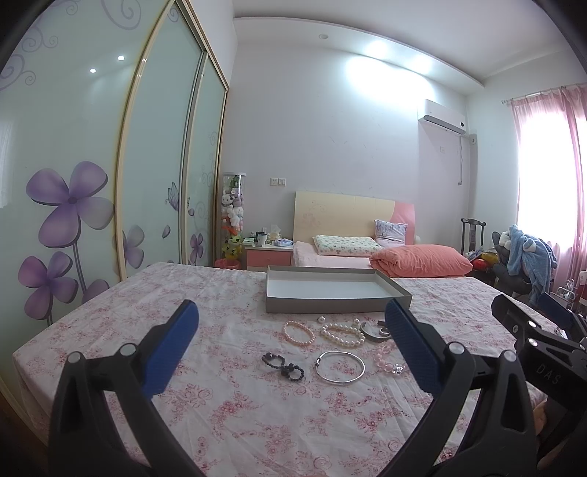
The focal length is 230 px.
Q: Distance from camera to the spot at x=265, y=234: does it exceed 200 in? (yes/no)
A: No
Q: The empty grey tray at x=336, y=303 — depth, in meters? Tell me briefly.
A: The camera is separated from the empty grey tray at x=336, y=303 by 0.428 m.
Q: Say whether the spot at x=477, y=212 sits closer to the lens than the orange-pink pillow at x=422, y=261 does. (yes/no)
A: No
